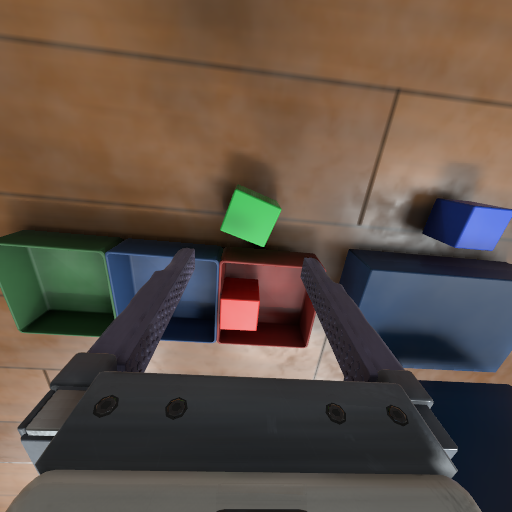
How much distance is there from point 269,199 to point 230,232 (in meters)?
0.06

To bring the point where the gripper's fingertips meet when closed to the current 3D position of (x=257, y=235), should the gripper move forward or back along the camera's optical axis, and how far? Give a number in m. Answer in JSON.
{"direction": "forward", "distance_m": 0.060}

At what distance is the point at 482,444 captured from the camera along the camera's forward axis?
18.7 cm

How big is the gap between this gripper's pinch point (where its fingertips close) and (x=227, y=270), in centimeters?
12.8

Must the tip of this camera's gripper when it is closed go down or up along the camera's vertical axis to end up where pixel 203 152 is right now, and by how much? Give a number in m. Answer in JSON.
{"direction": "up", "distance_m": 0.116}

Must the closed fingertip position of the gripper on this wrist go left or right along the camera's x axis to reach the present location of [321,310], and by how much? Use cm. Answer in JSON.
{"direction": "right", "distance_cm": 4.2}

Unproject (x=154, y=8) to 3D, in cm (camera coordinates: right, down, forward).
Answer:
(-8.8, -21.4, 19.1)

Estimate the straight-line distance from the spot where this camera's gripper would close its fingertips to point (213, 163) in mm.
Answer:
136

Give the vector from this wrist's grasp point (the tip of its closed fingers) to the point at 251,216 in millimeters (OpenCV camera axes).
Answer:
(1, -45, 52)

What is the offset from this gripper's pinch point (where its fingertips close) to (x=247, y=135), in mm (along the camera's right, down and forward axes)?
(-4, -131, 63)

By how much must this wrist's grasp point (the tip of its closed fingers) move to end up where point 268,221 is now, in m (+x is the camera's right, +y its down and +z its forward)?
(0.018, -0.040, 0.055)

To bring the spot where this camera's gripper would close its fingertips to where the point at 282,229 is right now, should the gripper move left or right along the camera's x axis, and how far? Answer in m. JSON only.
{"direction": "right", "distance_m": 0.038}

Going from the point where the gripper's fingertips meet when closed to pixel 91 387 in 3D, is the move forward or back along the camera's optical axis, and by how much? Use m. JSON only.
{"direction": "back", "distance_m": 0.116}

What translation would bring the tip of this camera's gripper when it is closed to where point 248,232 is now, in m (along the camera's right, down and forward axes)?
(-0.003, -0.030, 0.059)

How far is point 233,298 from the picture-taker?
0.25m

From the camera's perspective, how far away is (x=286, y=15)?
0.20 m

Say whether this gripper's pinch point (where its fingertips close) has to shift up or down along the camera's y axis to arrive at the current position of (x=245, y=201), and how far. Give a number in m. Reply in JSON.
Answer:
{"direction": "up", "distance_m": 0.058}

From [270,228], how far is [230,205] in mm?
46

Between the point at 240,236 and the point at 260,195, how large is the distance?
5.1cm

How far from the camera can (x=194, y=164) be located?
24.1 centimetres
